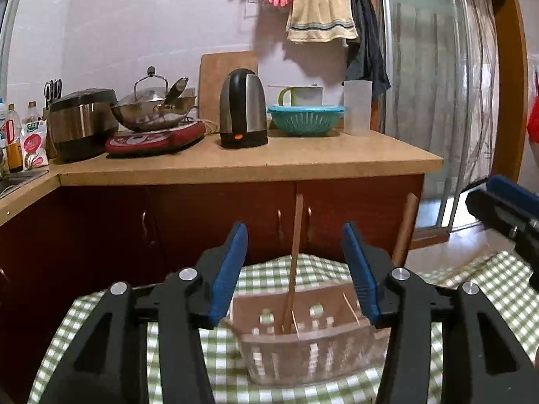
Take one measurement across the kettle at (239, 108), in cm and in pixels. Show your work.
Physical size ≈ 14.0 cm
Edge pixels: (219, 108), (266, 108)
Size in pixels = 266 - 219 = 47 px
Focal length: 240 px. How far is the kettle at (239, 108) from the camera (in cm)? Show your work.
Depth = focal length · physical size / size in pixels = 240 · 14.0 / 47 = 71.5 cm
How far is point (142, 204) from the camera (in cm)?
53.7
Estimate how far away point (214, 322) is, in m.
0.06
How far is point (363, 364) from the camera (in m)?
0.23
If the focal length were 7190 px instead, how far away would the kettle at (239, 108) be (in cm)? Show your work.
Depth = focal length · physical size / size in pixels = 7190 · 14.0 / 47 = 2141.7 cm
